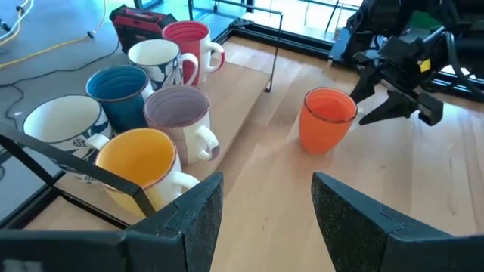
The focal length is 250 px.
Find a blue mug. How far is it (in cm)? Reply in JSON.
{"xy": [118, 86], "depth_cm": 37.5}
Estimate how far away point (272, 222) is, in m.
0.38
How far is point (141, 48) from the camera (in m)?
0.41
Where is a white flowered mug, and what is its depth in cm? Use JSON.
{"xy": [155, 55], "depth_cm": 41.1}
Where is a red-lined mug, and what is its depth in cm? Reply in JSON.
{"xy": [187, 32], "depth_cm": 47.1}
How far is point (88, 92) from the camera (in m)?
0.34
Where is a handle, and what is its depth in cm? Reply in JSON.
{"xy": [187, 57], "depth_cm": 41.6}
